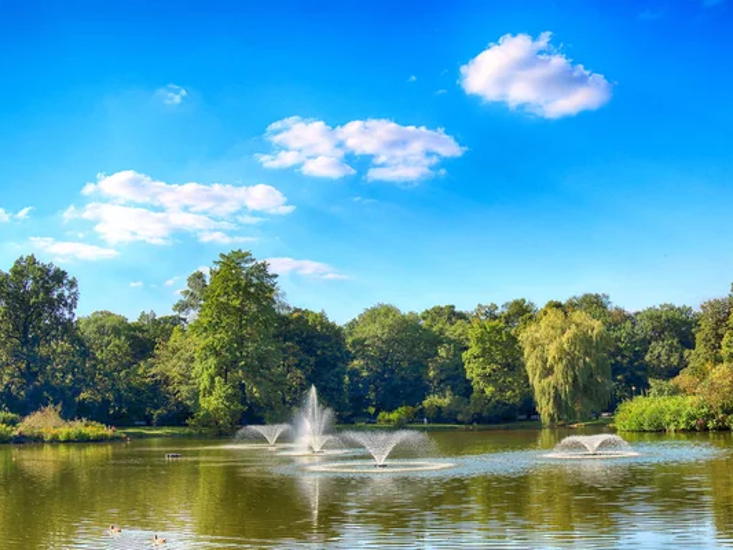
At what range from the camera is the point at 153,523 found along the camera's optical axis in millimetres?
17479

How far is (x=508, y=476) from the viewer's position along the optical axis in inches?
985

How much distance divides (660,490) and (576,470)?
5635 millimetres

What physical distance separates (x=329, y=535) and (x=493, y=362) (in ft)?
200

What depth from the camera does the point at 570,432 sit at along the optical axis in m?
53.4

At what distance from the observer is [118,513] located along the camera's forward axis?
1908cm

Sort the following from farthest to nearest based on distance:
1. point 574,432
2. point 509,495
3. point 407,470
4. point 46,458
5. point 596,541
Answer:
point 574,432 > point 46,458 > point 407,470 > point 509,495 > point 596,541

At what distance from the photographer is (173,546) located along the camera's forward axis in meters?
14.5

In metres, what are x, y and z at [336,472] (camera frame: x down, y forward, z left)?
(6.97, 28.23, 1.07)

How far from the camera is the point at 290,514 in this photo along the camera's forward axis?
1819 cm

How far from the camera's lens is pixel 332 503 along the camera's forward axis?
1976cm

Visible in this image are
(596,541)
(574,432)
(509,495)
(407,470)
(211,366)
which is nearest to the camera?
(596,541)

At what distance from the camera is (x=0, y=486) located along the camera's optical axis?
2575 cm

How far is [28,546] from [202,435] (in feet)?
159

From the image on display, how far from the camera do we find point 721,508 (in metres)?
17.2

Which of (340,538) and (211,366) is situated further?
(211,366)

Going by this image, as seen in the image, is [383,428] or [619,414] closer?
[619,414]

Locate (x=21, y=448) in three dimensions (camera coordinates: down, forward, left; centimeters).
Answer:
(1021, 4675, 2025)

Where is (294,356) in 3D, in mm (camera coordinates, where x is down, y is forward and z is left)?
(7628, 74450, 6664)

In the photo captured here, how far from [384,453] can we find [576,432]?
24888mm

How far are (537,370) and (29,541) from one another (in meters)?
50.2

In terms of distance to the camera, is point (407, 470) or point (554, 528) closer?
point (554, 528)

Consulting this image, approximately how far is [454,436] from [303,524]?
1511 inches
